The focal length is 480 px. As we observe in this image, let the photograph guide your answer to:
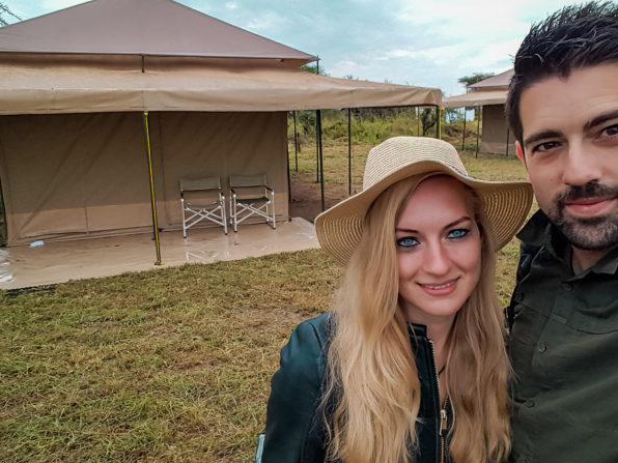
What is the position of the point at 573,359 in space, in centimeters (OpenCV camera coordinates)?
(56, 27, 100)

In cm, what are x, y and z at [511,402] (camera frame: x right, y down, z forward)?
(53, 45, 124)

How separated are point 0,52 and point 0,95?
7.41 feet

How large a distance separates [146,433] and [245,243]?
4.36m

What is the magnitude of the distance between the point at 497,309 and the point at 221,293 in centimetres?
407

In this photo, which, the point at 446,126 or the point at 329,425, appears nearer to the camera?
the point at 329,425

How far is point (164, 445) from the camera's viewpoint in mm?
2789

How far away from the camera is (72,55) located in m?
7.41

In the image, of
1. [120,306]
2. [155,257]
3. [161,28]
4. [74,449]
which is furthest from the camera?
[161,28]

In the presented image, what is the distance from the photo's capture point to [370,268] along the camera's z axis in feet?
4.07

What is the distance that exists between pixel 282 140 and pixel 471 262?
7.38 metres

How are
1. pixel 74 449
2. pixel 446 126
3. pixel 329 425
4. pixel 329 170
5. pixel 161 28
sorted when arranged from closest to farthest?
pixel 329 425, pixel 74 449, pixel 161 28, pixel 329 170, pixel 446 126

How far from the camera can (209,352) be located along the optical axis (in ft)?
12.6

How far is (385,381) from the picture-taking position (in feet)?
3.92

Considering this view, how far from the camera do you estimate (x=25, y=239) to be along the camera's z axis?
7477 millimetres

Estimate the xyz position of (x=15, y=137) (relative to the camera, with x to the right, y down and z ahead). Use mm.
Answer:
(-4274, -1378, 7210)

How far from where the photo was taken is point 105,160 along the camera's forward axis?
7682mm

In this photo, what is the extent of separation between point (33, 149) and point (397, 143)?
750cm

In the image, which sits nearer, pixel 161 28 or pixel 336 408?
pixel 336 408

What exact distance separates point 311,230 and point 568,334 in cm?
678

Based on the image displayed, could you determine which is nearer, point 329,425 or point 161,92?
point 329,425

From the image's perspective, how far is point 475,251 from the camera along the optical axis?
49.5 inches

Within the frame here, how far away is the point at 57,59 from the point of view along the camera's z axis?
288 inches
